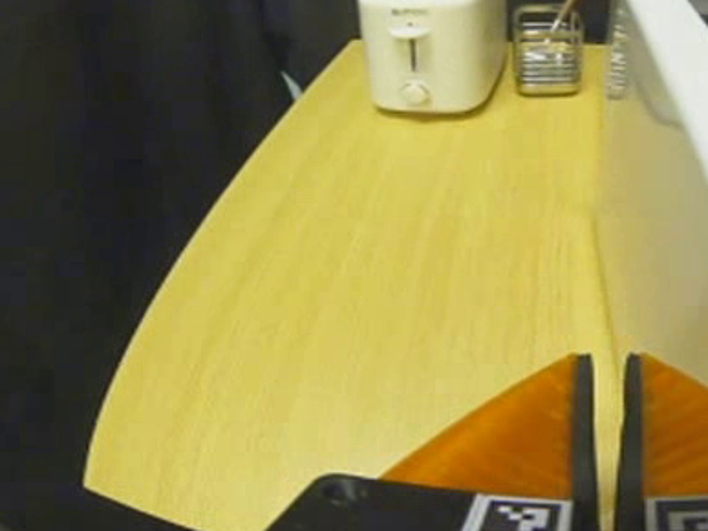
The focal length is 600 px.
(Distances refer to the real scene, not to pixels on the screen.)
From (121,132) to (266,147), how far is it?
0.635ft

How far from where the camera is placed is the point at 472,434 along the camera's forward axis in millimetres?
116

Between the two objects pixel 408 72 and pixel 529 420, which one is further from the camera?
pixel 408 72

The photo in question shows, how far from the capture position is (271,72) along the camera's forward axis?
90.7cm

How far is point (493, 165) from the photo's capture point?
21.85 inches

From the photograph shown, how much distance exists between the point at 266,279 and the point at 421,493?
412mm

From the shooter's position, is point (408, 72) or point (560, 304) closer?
point (560, 304)

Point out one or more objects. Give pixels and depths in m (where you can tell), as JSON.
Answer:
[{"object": "small wire holder", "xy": [547, 48]}, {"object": "white toaster", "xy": [432, 32], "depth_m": 0.533}]

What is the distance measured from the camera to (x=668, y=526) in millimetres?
71

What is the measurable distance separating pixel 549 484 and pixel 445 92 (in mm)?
557

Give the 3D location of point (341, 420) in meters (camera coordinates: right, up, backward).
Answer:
(-0.016, -0.115, -0.383)

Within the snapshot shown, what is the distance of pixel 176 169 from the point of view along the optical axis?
0.781 metres

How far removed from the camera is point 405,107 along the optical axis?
613 millimetres

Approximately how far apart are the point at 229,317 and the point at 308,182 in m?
0.190

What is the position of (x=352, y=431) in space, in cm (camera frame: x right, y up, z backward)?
(-1.0, -12.2, -37.6)

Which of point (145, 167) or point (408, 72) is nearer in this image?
point (408, 72)

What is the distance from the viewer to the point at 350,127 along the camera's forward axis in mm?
652

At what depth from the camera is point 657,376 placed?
126mm
